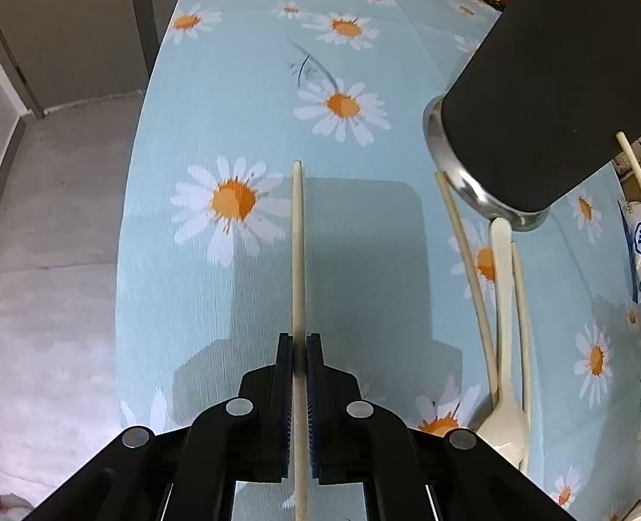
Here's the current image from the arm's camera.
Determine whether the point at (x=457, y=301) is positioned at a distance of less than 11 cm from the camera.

no

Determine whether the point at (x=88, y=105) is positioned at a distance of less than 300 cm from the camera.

yes

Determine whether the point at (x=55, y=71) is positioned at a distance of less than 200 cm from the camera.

yes

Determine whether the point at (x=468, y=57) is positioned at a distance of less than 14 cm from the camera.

no

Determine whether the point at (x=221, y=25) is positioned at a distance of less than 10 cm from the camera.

no

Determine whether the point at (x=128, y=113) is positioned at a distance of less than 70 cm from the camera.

no

